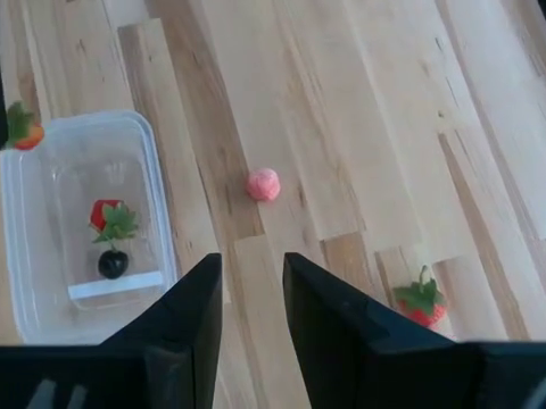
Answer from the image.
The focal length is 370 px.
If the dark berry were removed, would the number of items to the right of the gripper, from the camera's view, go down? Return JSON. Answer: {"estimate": "no"}
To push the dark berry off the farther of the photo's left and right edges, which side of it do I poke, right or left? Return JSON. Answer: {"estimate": "left"}
